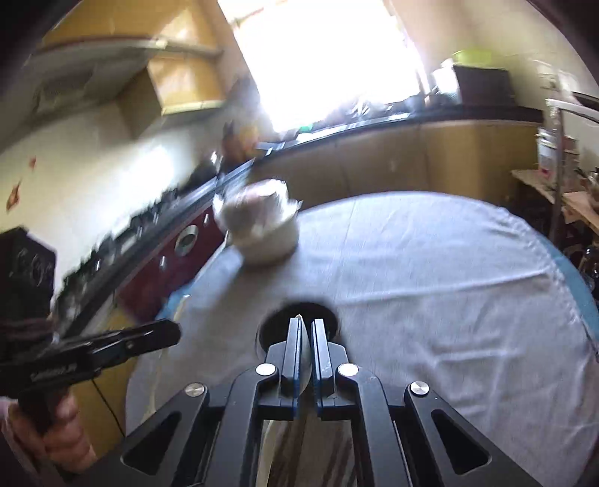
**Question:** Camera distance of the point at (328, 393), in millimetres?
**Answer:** Somewhere near 74 mm.

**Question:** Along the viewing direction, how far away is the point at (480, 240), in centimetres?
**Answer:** It's roughly 33.3 cm from the lens.

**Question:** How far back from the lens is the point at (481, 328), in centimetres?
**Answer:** The camera is 21.7 cm from the point at (481, 328).

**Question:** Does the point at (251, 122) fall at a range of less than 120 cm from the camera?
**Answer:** no

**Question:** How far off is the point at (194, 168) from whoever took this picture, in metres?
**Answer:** Roughly 1.415 m from the viewpoint.

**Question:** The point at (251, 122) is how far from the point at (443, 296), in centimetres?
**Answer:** roughly 174.2 cm

